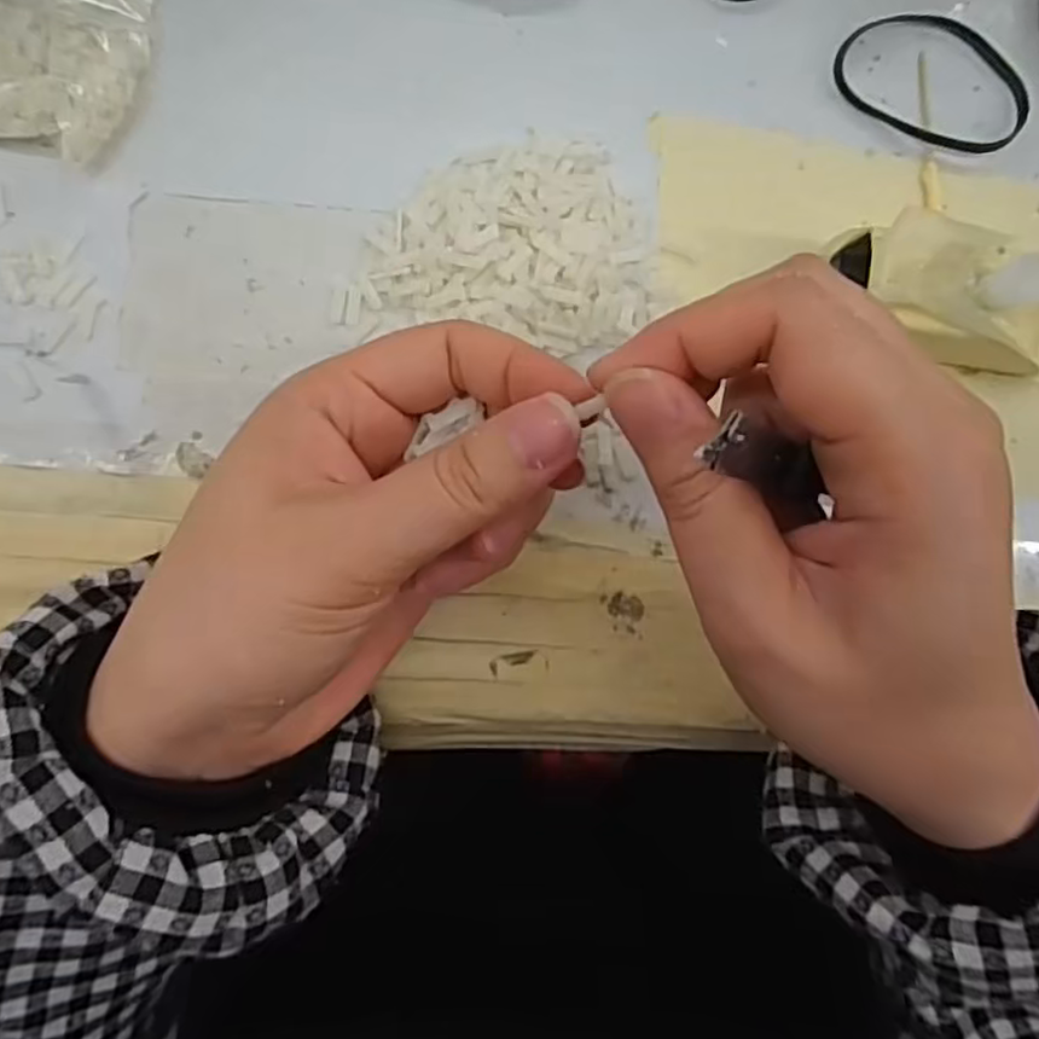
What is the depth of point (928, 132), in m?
0.274
